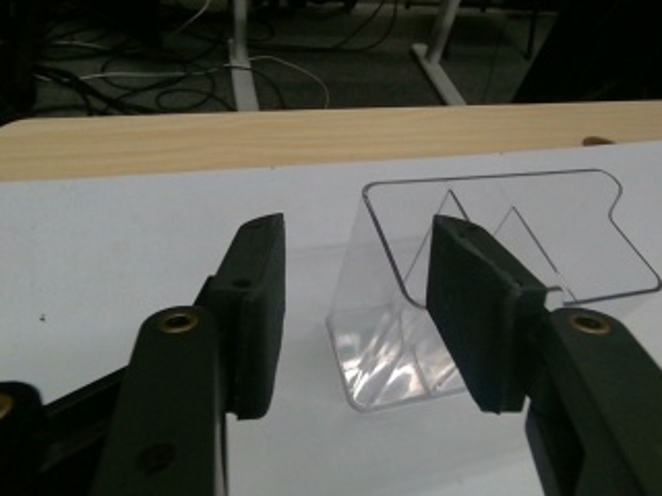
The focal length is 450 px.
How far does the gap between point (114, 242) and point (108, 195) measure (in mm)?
42

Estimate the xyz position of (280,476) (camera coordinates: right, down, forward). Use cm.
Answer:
(-2.3, 10.5, 20.5)

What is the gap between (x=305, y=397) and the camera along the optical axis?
0.230 metres

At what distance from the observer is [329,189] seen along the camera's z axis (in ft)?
1.086

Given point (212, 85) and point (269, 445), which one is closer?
point (269, 445)

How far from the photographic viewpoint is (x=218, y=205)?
0.306m

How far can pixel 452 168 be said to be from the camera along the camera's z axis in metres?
0.368

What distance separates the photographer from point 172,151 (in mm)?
361

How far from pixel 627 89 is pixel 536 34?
1.024 metres

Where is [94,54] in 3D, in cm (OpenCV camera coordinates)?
(-83.1, -67.9, 156.1)

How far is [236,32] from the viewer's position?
1516 mm

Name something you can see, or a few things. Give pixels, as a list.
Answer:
- holder (512,222)

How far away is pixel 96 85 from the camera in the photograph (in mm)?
1454

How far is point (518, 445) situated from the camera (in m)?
0.229

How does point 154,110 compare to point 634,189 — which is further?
point 154,110

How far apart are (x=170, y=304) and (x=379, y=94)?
152.6 centimetres

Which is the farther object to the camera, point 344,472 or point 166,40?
point 166,40

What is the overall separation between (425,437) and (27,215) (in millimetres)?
267
